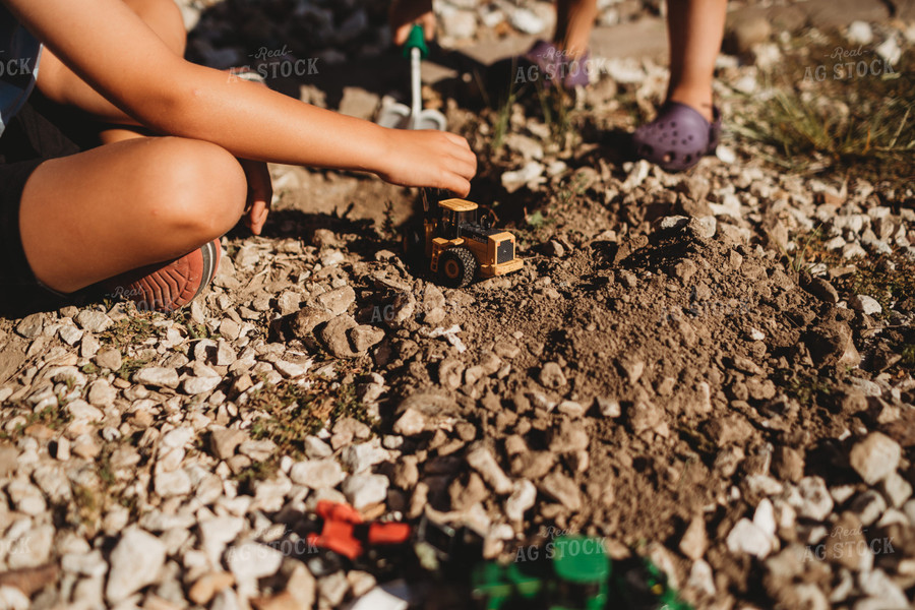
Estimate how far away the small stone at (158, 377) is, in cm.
90.6
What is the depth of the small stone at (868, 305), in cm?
95.3
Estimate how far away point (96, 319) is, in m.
0.951
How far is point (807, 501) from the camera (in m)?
0.804
